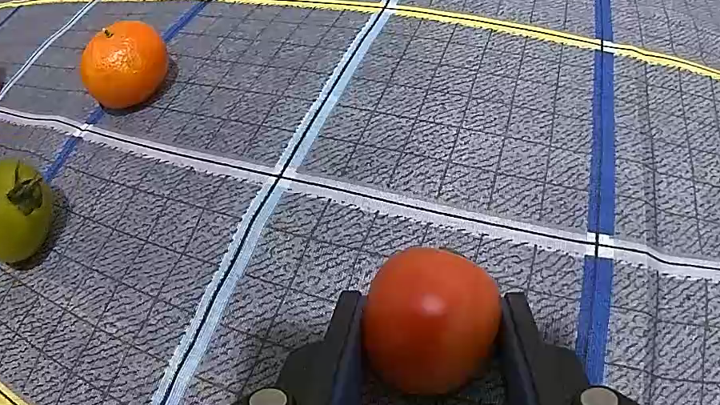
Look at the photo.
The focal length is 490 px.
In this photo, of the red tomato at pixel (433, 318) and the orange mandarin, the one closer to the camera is the red tomato.
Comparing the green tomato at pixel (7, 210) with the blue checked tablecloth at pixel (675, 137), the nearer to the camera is the green tomato.
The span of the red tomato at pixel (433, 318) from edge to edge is 0.030 metres.
